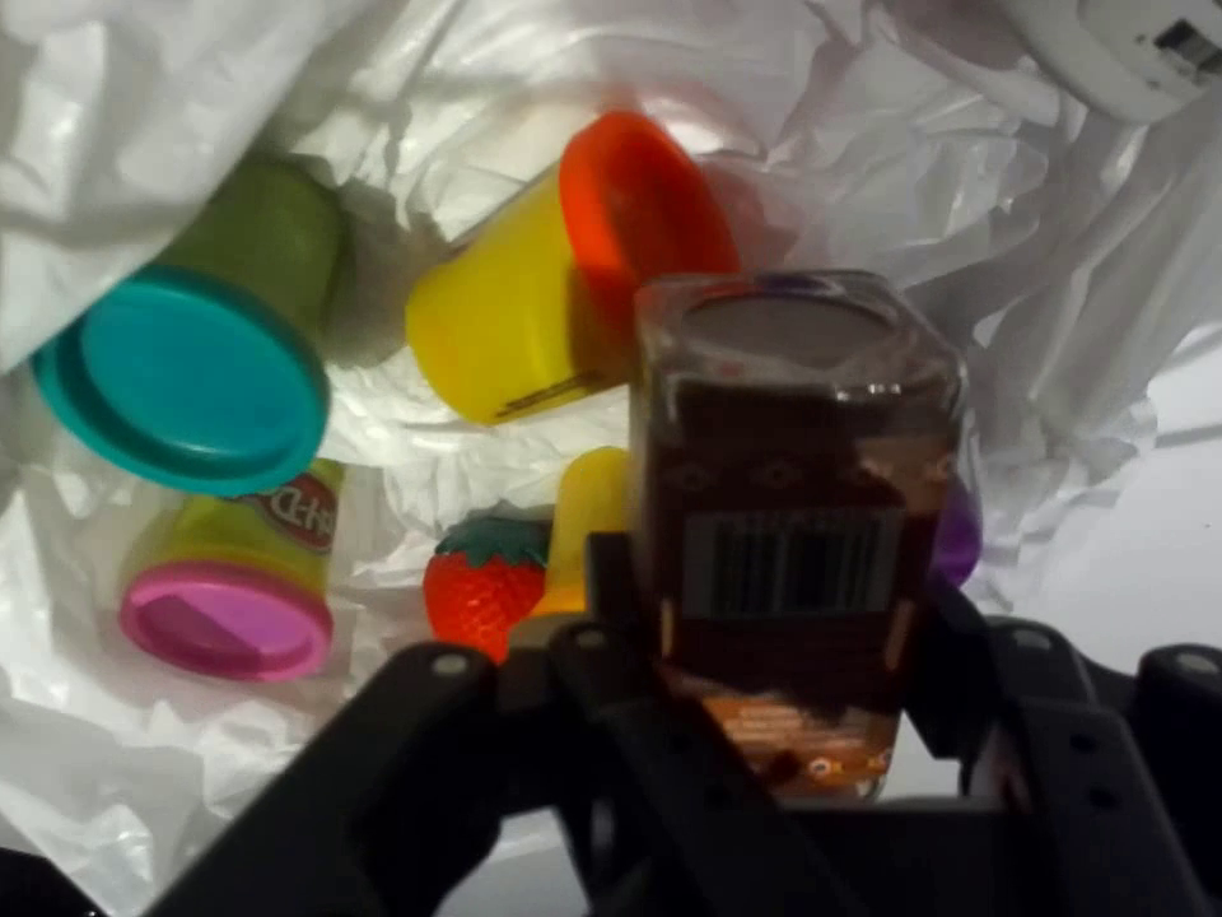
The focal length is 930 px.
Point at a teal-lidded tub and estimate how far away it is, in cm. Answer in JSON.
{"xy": [191, 381], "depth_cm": 16.6}
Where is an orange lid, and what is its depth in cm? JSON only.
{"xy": [640, 204], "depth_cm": 16.4}
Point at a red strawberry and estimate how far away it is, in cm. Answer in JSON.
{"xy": [483, 592], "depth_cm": 24.8}
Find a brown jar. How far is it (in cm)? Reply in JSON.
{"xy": [784, 445], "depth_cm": 11.9}
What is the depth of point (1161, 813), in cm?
8.7
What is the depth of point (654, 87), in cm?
16.8
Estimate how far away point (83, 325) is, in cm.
16.2
